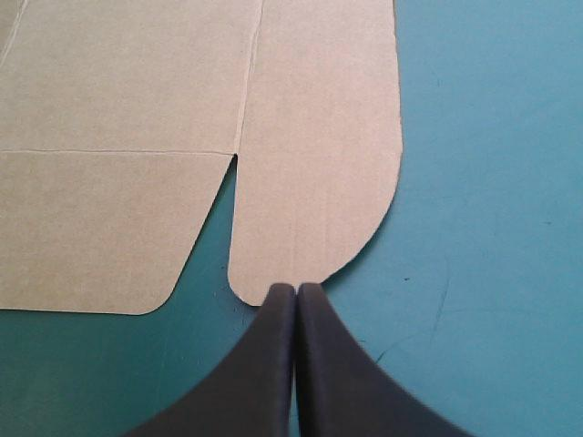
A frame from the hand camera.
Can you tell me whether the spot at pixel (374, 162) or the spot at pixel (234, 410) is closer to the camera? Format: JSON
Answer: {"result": "spot at pixel (234, 410)"}
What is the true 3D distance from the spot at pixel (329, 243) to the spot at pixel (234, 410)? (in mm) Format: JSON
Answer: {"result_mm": 176}
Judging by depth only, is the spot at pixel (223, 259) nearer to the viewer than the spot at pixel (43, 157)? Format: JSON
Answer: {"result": true}
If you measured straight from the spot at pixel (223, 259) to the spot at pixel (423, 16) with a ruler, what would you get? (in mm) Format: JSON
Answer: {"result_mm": 202}
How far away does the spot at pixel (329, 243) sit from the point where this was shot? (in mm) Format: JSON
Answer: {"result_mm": 239}
